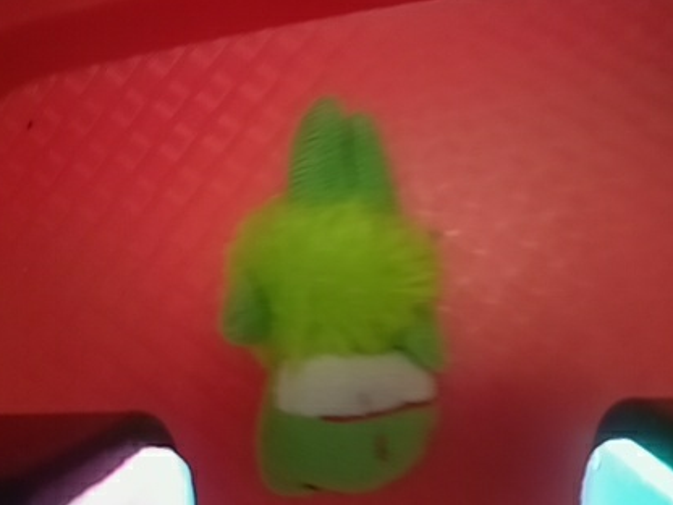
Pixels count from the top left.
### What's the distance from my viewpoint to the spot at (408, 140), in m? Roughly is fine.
about 0.15 metres

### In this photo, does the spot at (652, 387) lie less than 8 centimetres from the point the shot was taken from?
no

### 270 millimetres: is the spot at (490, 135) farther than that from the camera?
no

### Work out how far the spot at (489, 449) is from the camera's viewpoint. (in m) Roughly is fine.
about 0.14 metres

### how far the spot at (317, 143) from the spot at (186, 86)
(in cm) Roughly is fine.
about 4 centimetres

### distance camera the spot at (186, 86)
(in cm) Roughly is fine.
about 16 centimetres

